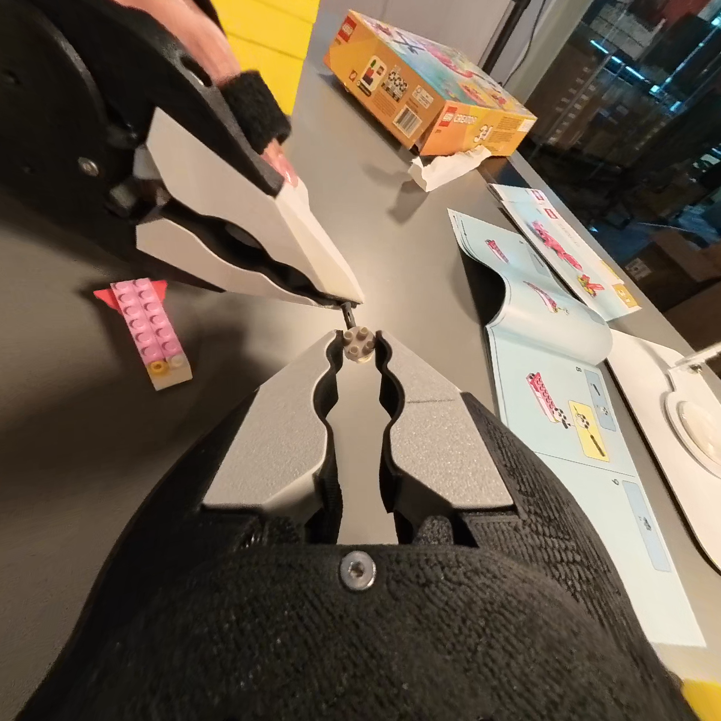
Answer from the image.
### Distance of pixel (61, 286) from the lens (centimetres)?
15.3 centimetres.

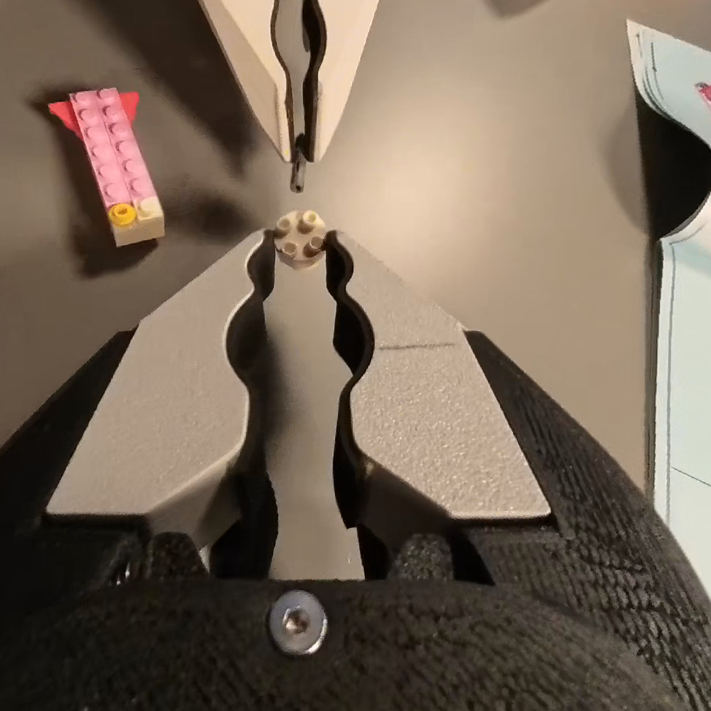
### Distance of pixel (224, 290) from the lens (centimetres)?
10.4 centimetres.

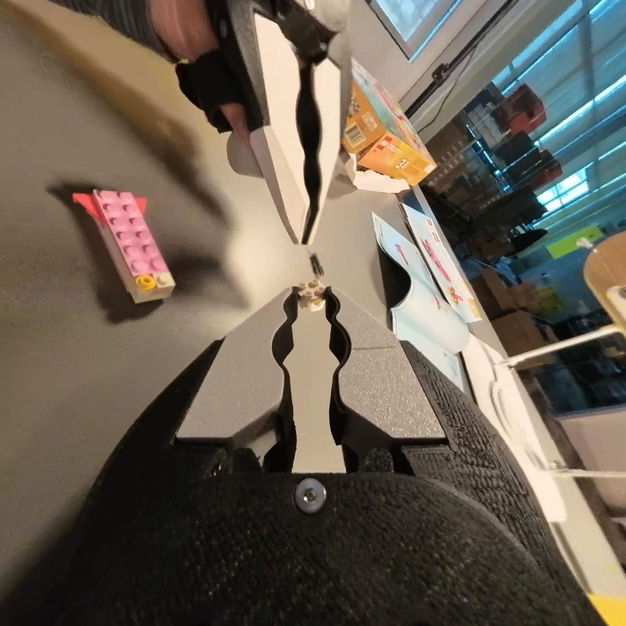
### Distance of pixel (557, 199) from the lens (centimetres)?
453.5 centimetres.

